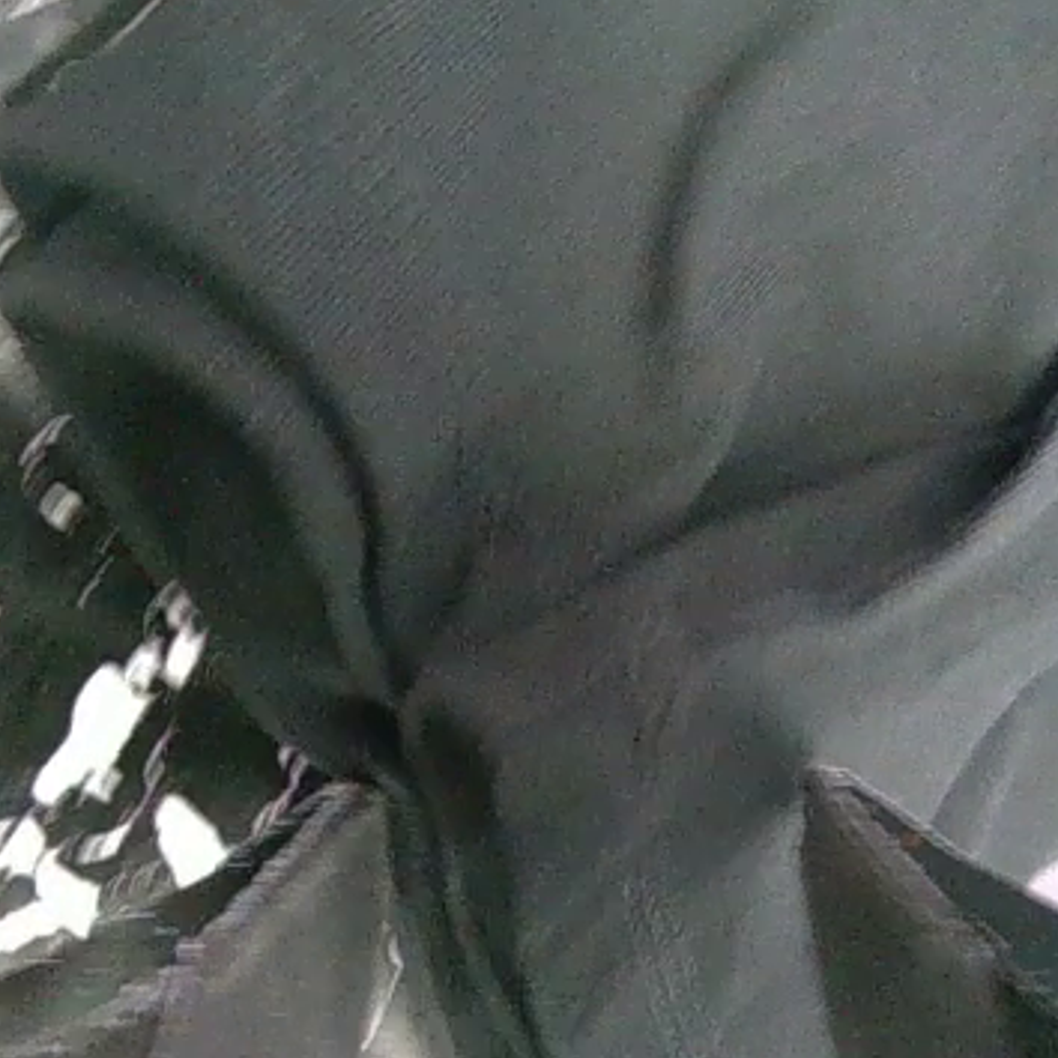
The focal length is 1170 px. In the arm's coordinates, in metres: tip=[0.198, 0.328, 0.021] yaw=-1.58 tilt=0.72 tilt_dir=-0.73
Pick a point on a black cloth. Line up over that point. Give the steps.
Black cloth: at (667, 366)
Where the gripper would land: (524, 750)
Error right in the picture ≈ 0.022 m
Error up in the picture ≈ 0.051 m
Picture right, in the arm's axes = (cos(yaw), sin(yaw)) = (cos(-1.58), sin(-1.58)) = (-0.009, -1.000)
Picture up, in the arm's axes = (-sin(yaw), cos(yaw)) = (1.000, -0.009)
Move = error right · picture right + error up · picture up = 0.022 · (-0.009, -1.000) + 0.051 · (1.000, -0.009) = (0.051, -0.022) m
Target = tip + move = (0.198, 0.328) + (0.051, -0.022) = (0.249, 0.306) m
Length of the move = √(0.051² + (-0.022)²) = 0.056 m
Already lined up (within 0.02 m)? 0.056 ≥ 0.02, so no
